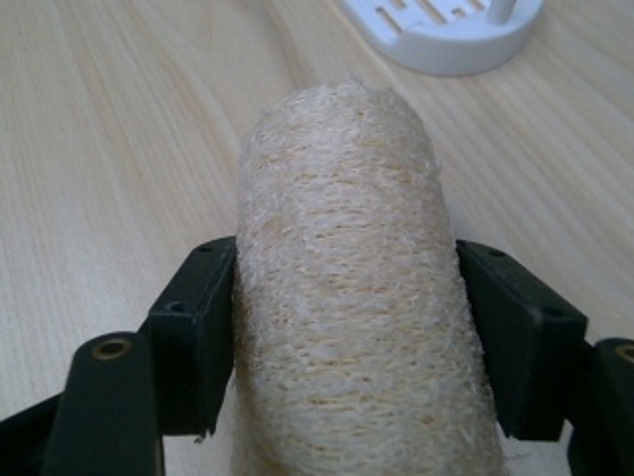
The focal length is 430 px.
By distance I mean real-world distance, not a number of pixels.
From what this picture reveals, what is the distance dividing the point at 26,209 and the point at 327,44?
124mm

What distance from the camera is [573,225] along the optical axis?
13.5cm

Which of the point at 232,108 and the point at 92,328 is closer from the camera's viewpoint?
the point at 92,328

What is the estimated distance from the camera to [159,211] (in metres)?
0.138

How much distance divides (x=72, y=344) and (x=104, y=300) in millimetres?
15

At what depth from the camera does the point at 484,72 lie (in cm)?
16.2

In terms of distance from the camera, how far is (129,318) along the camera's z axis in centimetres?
12.3

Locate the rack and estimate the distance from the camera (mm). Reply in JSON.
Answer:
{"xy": [446, 30], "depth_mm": 151}

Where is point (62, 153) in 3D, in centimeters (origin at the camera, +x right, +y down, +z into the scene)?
(-9.0, -3.0, 14.8)

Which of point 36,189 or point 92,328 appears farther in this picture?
point 36,189

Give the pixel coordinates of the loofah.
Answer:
(357,298)

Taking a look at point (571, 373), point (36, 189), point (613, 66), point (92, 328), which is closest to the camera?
point (571, 373)

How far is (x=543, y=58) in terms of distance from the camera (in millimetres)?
165

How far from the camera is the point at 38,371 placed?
0.117 meters

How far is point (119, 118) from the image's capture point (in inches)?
6.08

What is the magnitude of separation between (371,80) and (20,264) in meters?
0.135

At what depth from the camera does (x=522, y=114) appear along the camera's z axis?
0.154 metres

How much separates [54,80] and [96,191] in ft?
0.190

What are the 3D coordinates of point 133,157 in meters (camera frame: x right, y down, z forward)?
(-0.064, -0.028, 0.147)
